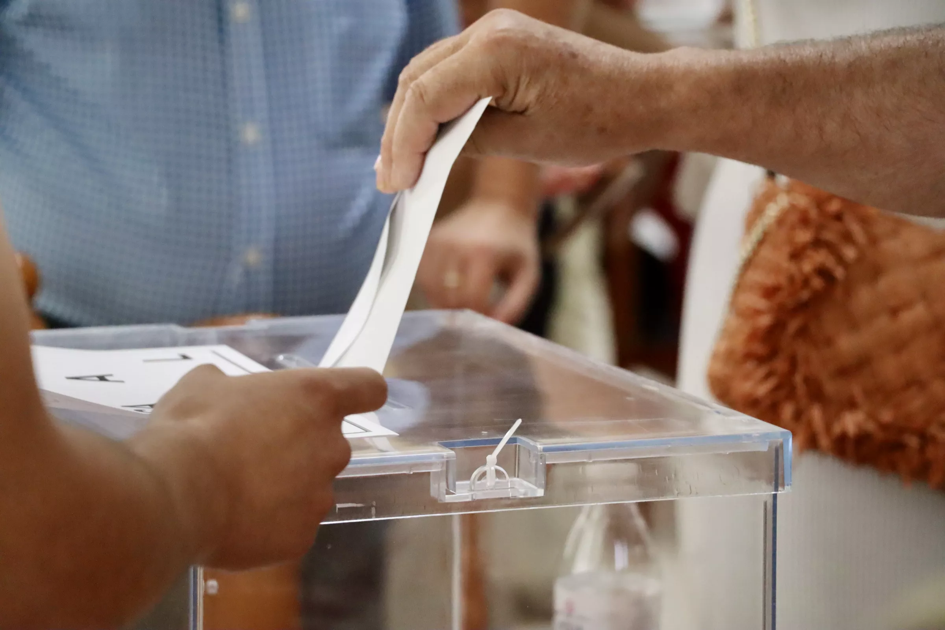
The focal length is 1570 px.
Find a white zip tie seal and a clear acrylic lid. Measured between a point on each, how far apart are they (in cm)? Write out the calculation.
White zip tie seal: at (492, 464), depth ≈ 88.6 cm
Clear acrylic lid: at (481, 407), depth ≈ 98.5 cm
Gap in the image plane ≈ 2.7 cm
Depth gap = 98.5 - 88.6 = 9.9 cm
Distance = sqrt(gap in the image plane^2 + depth gap^2) = sqrt(2.7^2 + 9.9^2) = 10.3 cm
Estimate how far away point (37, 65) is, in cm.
132.7
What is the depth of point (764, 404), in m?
1.13
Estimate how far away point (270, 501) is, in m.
0.76
